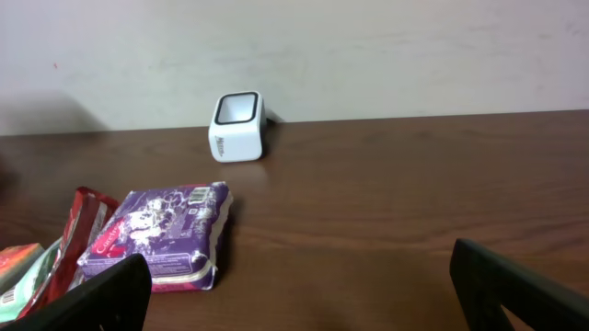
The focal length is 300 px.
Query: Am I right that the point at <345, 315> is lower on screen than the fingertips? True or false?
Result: true
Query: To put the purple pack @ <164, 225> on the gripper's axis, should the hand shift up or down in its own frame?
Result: down
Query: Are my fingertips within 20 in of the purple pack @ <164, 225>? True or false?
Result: true
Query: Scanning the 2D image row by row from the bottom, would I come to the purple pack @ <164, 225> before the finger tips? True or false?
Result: false
